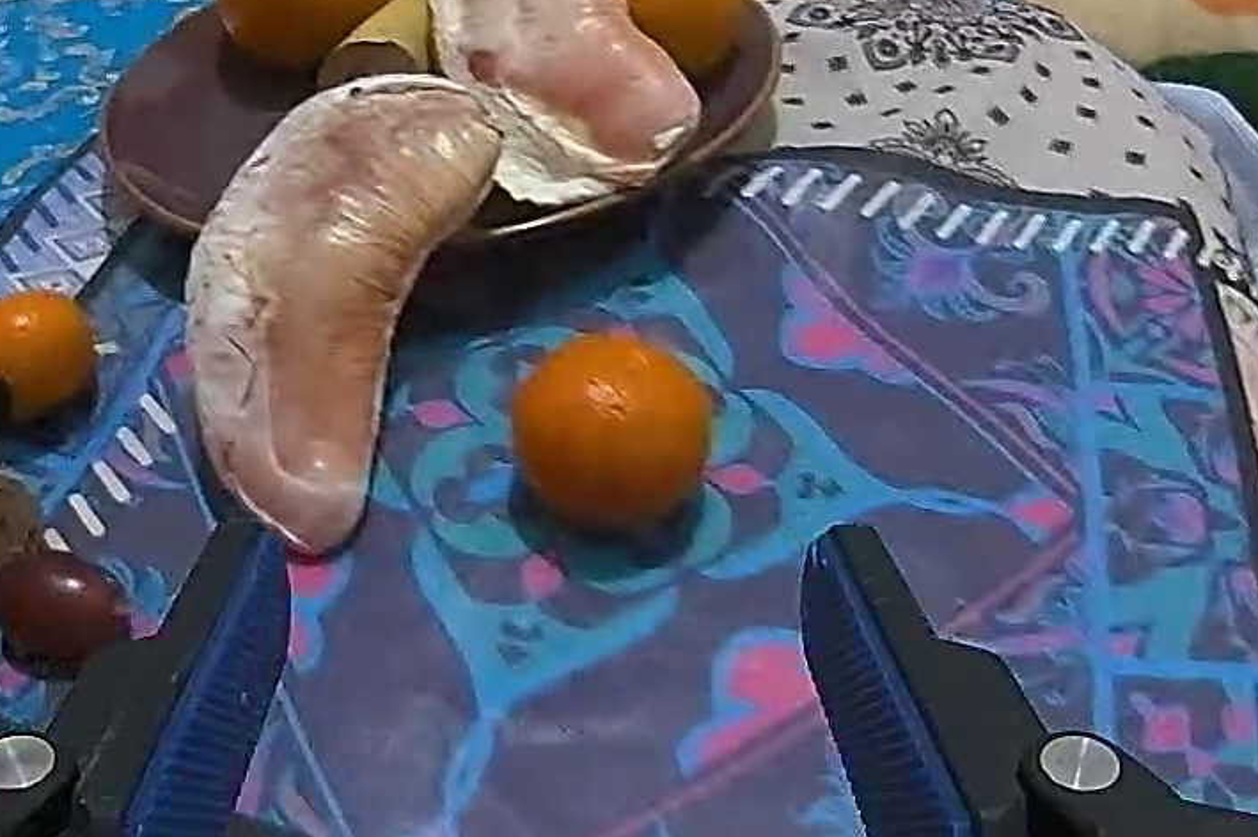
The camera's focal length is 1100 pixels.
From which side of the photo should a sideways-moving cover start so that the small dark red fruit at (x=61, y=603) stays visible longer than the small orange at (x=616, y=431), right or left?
right

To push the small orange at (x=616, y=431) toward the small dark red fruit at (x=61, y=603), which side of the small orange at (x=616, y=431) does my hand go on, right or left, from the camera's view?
right

